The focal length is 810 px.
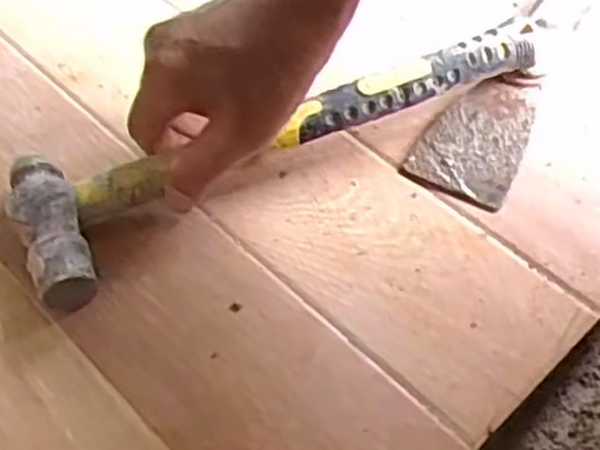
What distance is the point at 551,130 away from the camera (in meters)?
0.485

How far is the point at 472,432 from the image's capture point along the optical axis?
0.380 meters

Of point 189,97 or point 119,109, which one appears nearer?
point 189,97

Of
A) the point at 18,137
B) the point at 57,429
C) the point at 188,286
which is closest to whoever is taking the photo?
the point at 57,429

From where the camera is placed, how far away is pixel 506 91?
1.629 feet

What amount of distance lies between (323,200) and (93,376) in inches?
6.20

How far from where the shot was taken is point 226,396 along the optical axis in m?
0.396

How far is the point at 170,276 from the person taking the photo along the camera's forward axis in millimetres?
437

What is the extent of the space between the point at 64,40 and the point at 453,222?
0.295 meters

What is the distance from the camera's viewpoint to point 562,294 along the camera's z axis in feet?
1.377

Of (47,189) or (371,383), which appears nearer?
(371,383)

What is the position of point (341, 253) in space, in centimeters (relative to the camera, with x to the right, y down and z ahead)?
(2.3, 1.5, 44.1)

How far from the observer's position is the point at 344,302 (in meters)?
0.424

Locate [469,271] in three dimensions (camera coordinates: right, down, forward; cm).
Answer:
(9.1, 2.5, 43.2)

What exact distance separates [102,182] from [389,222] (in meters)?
0.159

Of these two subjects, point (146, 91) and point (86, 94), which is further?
point (86, 94)

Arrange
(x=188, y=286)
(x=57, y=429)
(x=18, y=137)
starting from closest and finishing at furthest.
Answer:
(x=57, y=429)
(x=188, y=286)
(x=18, y=137)

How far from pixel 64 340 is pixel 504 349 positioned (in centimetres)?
22.3

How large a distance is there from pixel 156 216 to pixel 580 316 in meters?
0.235

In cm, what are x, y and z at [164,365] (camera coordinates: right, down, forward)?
(-6.8, 7.0, 40.8)

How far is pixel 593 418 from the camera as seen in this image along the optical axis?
407mm

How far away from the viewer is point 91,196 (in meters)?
0.443

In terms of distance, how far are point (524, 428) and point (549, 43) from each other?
0.799 ft
